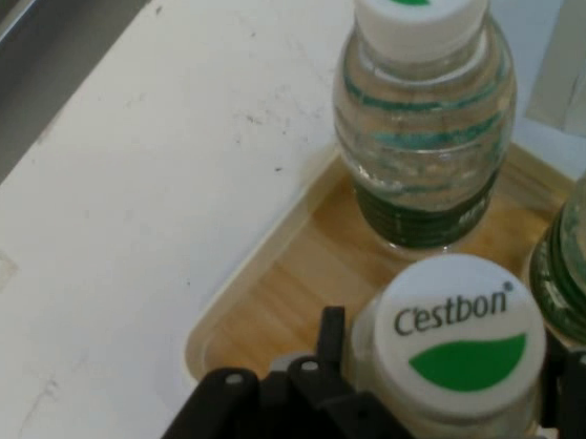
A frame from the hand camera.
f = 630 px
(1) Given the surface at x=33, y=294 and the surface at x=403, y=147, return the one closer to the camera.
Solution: surface at x=403, y=147
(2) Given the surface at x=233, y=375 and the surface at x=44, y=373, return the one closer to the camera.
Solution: surface at x=233, y=375
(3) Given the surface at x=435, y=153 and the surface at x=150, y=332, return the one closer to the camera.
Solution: surface at x=435, y=153
